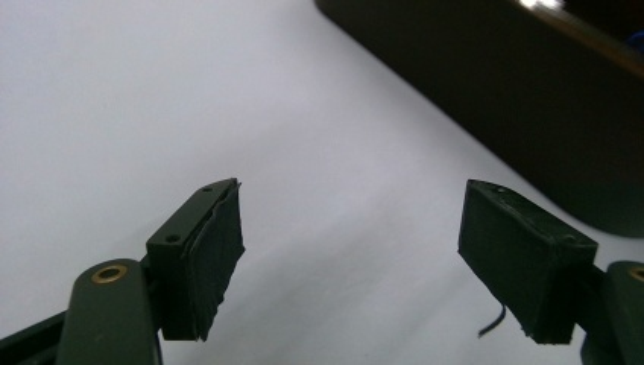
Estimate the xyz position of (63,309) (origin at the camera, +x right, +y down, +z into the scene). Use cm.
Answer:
(-9.3, 4.5, 11.7)

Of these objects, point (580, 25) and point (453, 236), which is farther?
point (453, 236)

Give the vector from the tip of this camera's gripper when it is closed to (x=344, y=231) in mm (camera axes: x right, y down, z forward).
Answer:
(0, 13, 27)

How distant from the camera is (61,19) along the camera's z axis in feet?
0.661

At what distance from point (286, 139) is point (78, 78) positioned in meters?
0.121

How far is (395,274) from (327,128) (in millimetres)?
79

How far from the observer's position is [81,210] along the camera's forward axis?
13.8 centimetres

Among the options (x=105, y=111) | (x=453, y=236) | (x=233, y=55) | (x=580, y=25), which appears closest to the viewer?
(x=580, y=25)

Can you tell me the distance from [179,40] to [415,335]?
201 millimetres

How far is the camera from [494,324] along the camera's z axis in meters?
0.125

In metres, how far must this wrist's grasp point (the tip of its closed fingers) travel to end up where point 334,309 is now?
0.042

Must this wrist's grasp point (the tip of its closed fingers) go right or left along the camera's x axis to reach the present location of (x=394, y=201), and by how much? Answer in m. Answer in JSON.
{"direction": "right", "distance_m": 0.023}

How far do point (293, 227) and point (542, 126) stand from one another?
112 millimetres

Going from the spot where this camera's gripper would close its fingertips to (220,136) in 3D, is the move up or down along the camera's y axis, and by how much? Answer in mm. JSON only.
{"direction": "up", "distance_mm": 30}

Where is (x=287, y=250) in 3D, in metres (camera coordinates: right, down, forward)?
(-0.014, 0.028, 0.135)

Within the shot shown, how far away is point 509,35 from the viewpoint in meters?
0.128

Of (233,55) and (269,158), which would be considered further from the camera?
(233,55)

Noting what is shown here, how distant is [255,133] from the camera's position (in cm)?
16.5

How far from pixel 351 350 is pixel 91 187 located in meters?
0.129

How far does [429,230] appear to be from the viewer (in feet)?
0.470

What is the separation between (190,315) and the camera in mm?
66

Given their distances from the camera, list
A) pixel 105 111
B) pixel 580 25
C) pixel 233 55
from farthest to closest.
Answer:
pixel 233 55
pixel 105 111
pixel 580 25

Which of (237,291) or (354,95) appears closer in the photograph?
(237,291)

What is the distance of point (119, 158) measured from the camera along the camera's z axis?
6.01 inches

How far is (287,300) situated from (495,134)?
0.401 ft

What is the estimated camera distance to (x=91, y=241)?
13.2 cm

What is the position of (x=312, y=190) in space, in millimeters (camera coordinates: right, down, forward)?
(-5, 4, 150)
